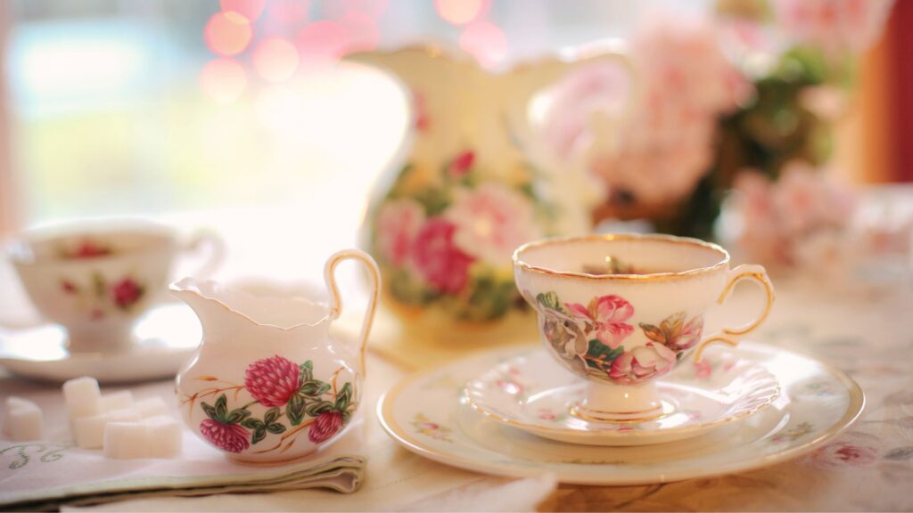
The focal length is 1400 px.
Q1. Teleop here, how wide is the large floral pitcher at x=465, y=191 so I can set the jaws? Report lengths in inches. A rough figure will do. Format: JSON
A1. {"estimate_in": 6}

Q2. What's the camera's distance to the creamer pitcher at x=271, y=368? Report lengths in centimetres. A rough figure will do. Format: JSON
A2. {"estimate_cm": 61}

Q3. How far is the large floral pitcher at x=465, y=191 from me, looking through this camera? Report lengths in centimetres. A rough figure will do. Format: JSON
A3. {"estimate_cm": 82}

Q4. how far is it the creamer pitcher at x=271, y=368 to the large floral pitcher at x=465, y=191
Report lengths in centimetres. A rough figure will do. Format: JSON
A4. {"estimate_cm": 24}

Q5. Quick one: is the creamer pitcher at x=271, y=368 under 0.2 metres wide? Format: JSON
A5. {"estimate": true}

